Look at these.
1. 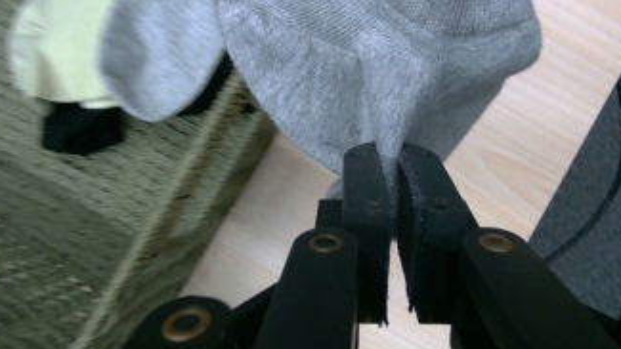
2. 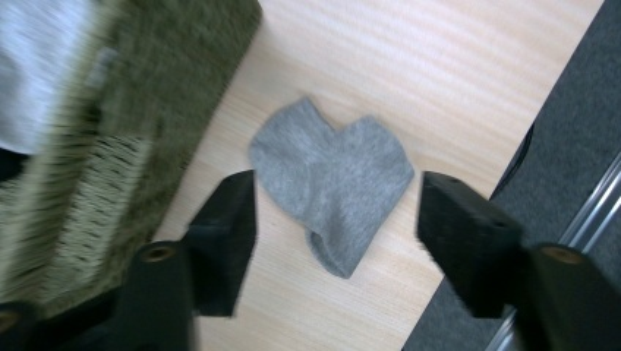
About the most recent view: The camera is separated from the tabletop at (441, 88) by 8.1 inches.
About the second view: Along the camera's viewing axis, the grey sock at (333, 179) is 8.2 inches out.
